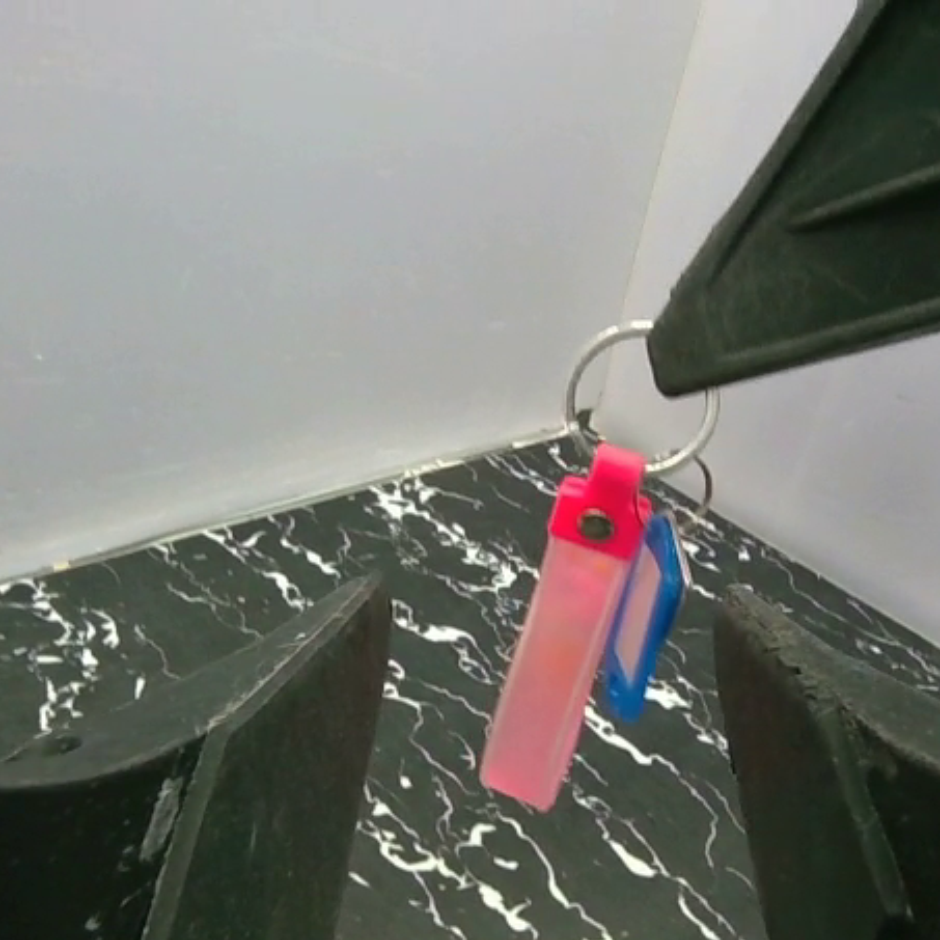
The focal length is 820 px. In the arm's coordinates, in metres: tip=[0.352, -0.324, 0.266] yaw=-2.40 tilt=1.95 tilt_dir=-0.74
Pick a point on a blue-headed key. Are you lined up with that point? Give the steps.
Blue-headed key: at (646, 625)
Spot straight below the gripper: below the image
Error right in the image ≈ 0.022 m
Error up in the image ≈ 0.011 m
Image right, in the arm's axes = (cos(yaw), sin(yaw)) = (cos(-2.40), sin(-2.40)) = (-0.737, -0.675)
Image up, in the arm's axes = (-sin(yaw), cos(yaw)) = (0.675, -0.737)
Move = error right × image right + error up × image up = 0.022 × (-0.737, -0.675) + 0.011 × (0.675, -0.737) = (-0.009, -0.023) m
New position = tip + move = (0.352, -0.324) + (-0.009, -0.023) = (0.343, -0.347) m
Distance to move = √((-0.009)² + (-0.023)²) = 0.025 m
Lined up (within 0.02 m)? 0.025 ≥ 0.02, so no
